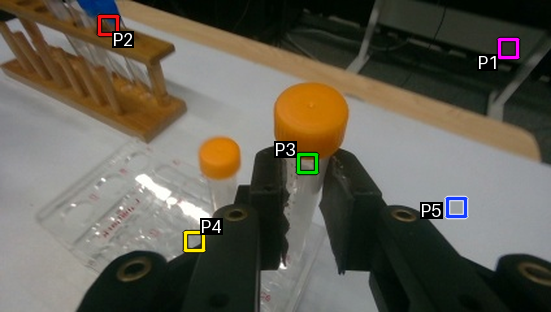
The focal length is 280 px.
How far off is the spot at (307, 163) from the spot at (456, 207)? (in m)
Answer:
Best guess: 0.263 m.
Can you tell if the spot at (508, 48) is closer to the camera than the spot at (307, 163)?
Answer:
No.
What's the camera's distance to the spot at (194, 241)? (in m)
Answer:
It's about 0.163 m away.
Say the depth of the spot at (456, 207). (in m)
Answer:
The depth is 0.276 m.
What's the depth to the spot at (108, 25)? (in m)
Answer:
I'd say 0.268 m.
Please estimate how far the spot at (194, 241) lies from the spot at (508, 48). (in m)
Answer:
I'd say 1.728 m.
